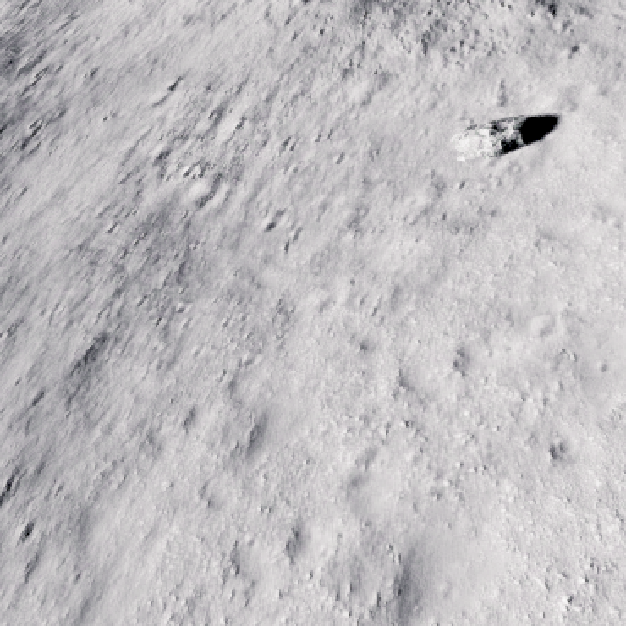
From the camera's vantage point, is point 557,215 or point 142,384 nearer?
point 557,215

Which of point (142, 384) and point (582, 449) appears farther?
point (142, 384)

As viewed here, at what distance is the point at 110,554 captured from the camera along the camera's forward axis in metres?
10.3

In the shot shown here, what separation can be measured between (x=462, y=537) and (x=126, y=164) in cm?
1953

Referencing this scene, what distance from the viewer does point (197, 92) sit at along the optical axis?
23550 mm

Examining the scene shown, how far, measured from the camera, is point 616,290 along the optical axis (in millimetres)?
9297

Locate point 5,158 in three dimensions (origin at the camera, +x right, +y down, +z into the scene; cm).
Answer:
(-1557, -785, 2647)

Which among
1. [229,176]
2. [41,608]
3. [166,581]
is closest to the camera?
[166,581]

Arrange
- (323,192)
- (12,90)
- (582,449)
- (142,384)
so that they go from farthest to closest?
(12,90) → (323,192) → (142,384) → (582,449)

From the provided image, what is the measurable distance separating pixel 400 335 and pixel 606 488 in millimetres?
4453

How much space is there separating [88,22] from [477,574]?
41965 mm

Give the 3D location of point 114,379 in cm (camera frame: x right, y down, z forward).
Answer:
(-521, 172, 1395)

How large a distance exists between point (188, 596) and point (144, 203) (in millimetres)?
14253

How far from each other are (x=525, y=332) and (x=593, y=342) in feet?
3.48

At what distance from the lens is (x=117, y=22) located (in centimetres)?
3419

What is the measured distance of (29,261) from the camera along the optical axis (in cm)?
1973

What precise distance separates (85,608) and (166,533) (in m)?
1.86

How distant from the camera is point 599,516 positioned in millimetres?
7057

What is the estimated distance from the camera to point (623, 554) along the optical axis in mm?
6671

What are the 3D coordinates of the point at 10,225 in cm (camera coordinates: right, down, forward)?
(-1263, -366, 2193)

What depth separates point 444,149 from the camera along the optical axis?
14378 mm

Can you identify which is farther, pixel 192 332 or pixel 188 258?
pixel 188 258

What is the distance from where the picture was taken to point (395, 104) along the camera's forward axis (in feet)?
54.9
